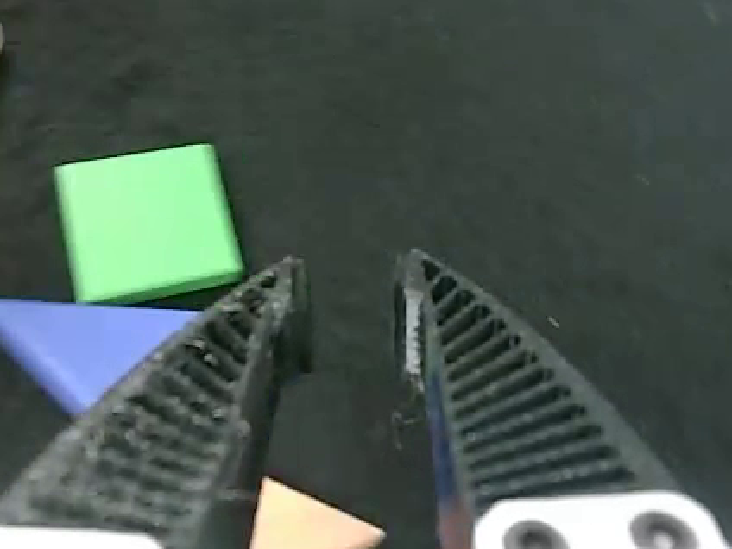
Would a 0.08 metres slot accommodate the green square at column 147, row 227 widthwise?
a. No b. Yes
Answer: b. Yes
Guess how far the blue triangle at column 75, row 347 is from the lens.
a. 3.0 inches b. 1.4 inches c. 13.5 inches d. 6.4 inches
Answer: d. 6.4 inches
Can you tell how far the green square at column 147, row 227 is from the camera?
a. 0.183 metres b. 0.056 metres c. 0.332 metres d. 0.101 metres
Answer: a. 0.183 metres
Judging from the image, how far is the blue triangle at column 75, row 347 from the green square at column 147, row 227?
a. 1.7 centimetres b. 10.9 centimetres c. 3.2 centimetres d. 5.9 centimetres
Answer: c. 3.2 centimetres
